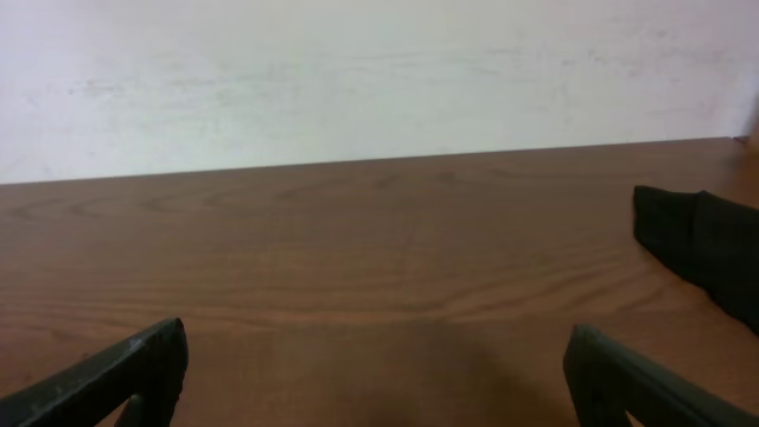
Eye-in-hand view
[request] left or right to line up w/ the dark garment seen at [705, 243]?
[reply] right
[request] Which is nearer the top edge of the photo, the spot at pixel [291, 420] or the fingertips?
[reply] the fingertips
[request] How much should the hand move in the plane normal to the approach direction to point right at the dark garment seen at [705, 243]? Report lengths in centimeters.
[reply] 31.1 centimetres right / 10.7 centimetres down
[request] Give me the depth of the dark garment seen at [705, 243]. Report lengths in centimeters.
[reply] ~36.3 centimetres
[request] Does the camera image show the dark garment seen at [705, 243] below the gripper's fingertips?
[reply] no
